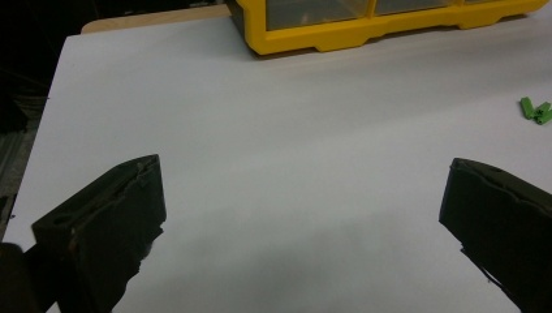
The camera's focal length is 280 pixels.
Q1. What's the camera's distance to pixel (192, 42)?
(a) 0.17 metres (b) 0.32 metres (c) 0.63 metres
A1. b

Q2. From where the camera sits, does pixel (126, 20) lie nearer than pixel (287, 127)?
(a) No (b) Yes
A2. a

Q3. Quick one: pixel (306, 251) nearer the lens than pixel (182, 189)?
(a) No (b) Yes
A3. b

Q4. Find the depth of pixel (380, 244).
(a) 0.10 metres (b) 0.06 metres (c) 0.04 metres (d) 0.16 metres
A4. d

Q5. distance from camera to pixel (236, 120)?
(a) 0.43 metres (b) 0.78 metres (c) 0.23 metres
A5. c

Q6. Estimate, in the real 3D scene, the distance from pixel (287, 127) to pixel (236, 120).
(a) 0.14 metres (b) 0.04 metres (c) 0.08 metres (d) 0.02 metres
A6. b

